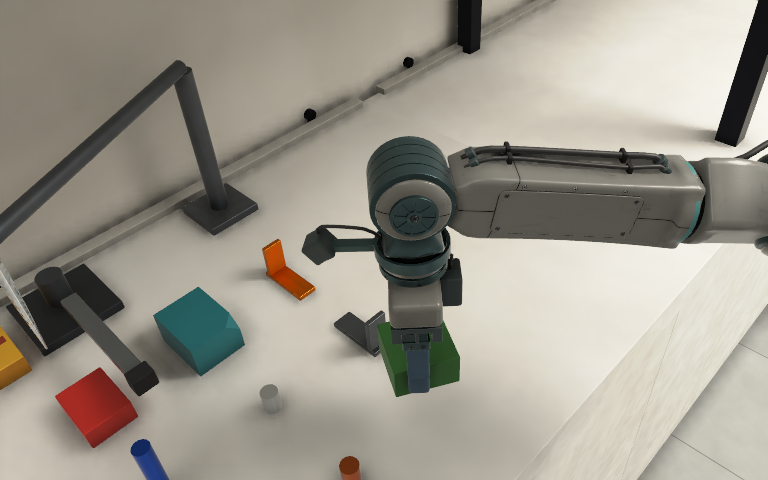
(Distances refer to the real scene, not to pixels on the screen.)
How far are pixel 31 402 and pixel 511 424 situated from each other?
59.2cm

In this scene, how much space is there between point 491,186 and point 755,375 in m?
1.610

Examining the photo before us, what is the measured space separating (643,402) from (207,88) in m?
0.937

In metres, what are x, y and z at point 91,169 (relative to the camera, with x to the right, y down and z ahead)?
(-0.446, -0.108, 1.006)

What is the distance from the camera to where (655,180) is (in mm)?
549

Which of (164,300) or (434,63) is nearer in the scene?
(164,300)

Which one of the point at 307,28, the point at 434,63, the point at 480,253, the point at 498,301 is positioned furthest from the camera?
the point at 434,63

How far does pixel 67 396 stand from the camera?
79.2cm

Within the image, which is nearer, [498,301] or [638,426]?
[498,301]

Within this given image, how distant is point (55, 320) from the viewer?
909 mm

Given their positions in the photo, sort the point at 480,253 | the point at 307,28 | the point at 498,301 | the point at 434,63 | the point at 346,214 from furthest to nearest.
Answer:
the point at 434,63 > the point at 307,28 > the point at 346,214 > the point at 480,253 > the point at 498,301

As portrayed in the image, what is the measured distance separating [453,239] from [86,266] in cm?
55.5

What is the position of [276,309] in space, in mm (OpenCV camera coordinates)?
(-150, 97, 921)

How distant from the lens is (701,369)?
5.090 ft

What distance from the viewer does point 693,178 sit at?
0.553 metres

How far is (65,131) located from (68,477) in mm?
484

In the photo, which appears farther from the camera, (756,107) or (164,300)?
(756,107)

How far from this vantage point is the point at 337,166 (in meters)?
1.176

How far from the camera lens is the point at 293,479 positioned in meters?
0.725

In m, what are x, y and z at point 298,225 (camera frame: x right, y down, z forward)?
(-0.137, -0.023, 1.057)

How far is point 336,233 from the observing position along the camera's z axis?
1036 mm

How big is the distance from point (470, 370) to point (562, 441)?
0.444ft

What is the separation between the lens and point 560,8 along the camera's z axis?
1.636m
